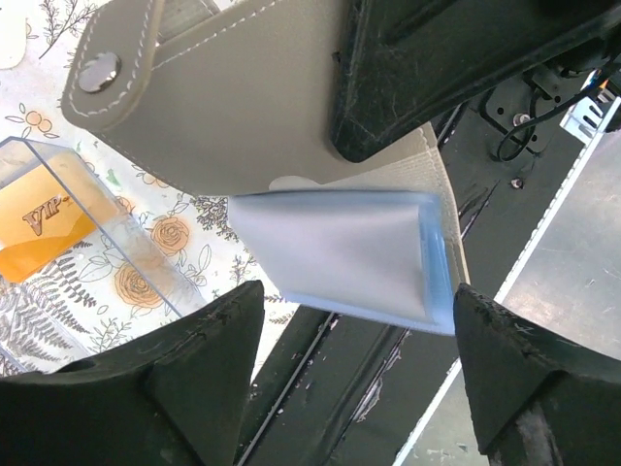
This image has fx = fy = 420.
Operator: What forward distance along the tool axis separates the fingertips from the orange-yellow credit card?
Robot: 109 millimetres
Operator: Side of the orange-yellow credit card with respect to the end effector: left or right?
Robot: Left
